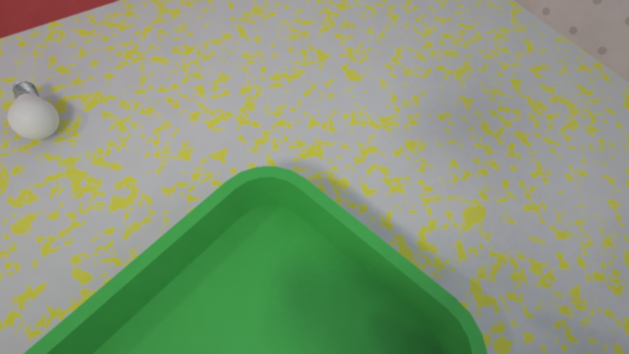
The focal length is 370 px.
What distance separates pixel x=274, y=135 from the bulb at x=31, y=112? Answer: 15.6 cm
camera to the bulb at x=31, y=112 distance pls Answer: 23.8 cm
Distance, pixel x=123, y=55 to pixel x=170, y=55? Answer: 3.7 cm
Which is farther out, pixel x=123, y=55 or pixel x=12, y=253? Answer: pixel x=123, y=55
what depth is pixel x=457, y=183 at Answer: 26.1 cm
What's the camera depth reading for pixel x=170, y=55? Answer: 30.4 cm
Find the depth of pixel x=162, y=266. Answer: 19.4 cm
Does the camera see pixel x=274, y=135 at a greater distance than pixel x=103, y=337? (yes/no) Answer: yes
